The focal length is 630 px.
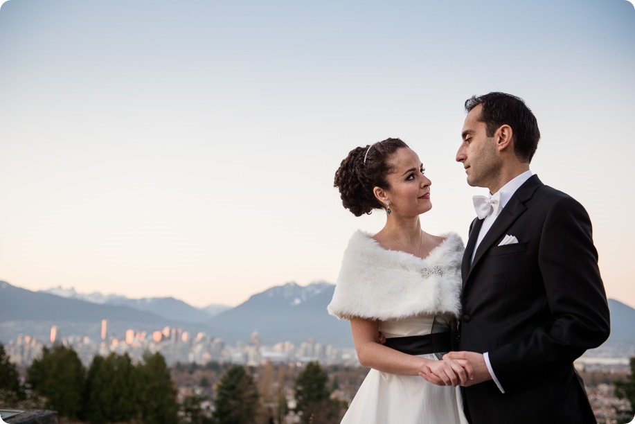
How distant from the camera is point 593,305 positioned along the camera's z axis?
107 inches

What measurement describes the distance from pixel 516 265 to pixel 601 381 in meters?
44.0

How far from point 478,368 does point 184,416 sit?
51.9m

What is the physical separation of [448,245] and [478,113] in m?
0.86

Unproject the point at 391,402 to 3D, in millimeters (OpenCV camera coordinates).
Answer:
(430, 1102, 3629)

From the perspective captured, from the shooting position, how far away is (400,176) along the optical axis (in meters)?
3.91

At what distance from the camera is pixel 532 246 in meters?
2.93

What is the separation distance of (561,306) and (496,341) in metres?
0.37

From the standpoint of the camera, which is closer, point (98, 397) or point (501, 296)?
point (501, 296)

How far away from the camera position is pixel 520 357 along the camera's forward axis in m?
2.79

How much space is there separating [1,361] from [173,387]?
13948 millimetres

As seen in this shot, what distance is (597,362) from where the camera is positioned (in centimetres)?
5122

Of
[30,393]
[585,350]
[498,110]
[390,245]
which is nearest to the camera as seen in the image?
[585,350]

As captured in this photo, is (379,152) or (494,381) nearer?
(494,381)

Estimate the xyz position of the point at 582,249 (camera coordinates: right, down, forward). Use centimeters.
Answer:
(117, 17, 276)

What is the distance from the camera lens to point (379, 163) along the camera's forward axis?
13.1ft

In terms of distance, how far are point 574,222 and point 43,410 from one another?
457 cm

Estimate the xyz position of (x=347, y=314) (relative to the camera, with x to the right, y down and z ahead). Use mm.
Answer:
(171, 585, 3584)

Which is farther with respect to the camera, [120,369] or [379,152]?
[120,369]

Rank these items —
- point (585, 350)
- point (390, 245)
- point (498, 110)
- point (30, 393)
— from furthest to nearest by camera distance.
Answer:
point (30, 393)
point (390, 245)
point (498, 110)
point (585, 350)

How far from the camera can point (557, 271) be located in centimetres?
276

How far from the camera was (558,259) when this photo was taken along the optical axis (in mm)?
2766

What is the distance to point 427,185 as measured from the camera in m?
3.90
